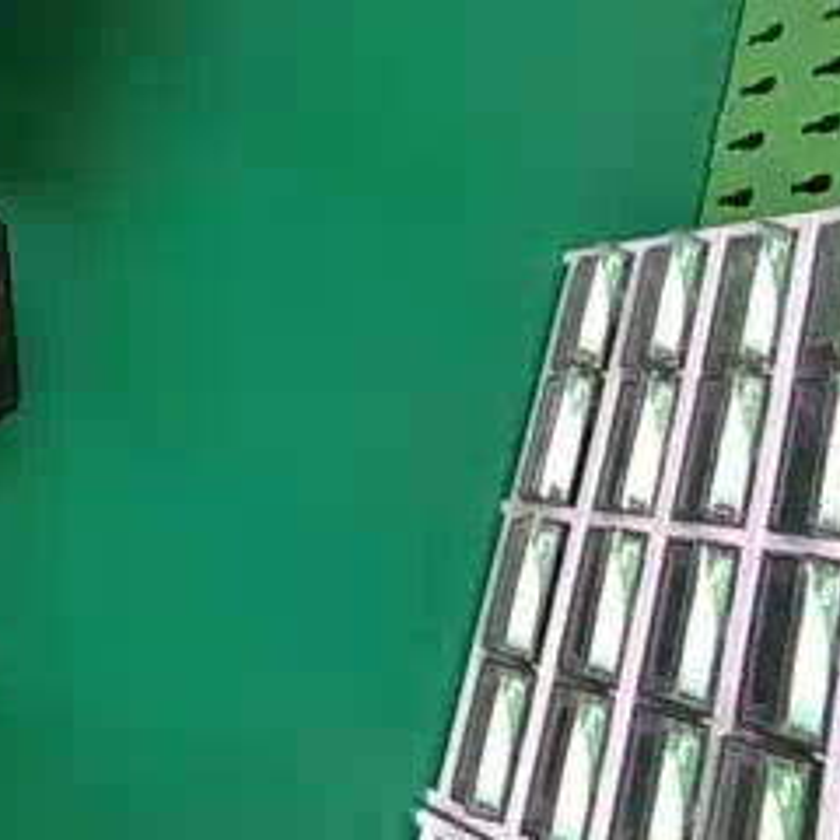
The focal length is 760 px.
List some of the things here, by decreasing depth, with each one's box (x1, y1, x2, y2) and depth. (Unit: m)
small clear-lidded box: [550, 248, 630, 368], 0.427 m
small clear-lidded box: [522, 368, 602, 504], 0.408 m
small clear-lidded box: [486, 518, 567, 662], 0.396 m
small clear-lidded box: [623, 234, 707, 371], 0.396 m
small clear-lidded box: [598, 374, 679, 514], 0.383 m
small clear-lidded box: [452, 662, 532, 822], 0.382 m
small clear-lidded box: [564, 528, 648, 682], 0.370 m
small clear-lidded box: [707, 224, 794, 371], 0.364 m
small clear-lidded box: [522, 686, 612, 840], 0.353 m
small clear-lidded box: [676, 371, 770, 528], 0.352 m
small clear-lidded box: [644, 539, 738, 714], 0.337 m
small clear-lidded box: [609, 707, 707, 840], 0.323 m

